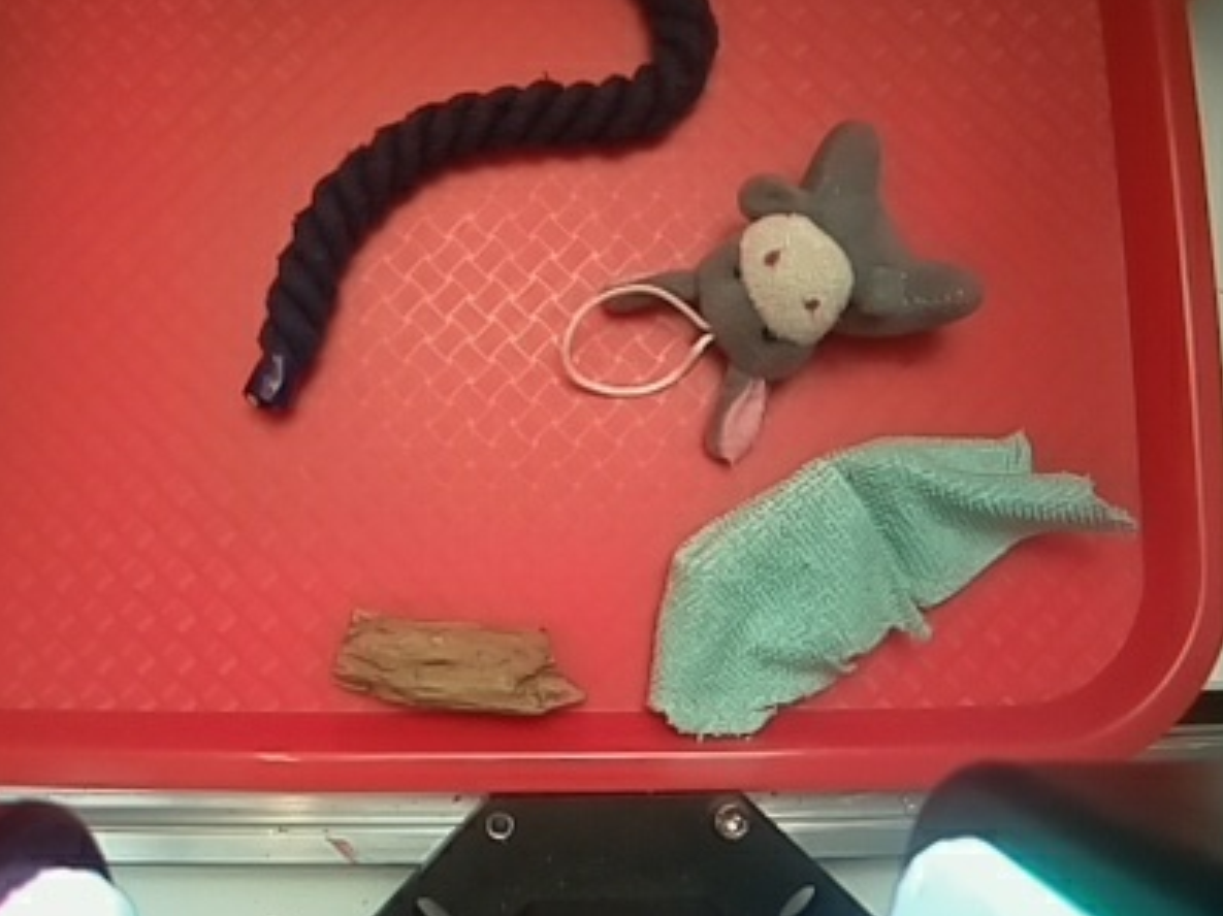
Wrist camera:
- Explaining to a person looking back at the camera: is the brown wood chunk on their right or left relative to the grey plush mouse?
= right
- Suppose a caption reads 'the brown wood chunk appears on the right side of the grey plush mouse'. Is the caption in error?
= yes
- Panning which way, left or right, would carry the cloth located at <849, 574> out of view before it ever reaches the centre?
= left
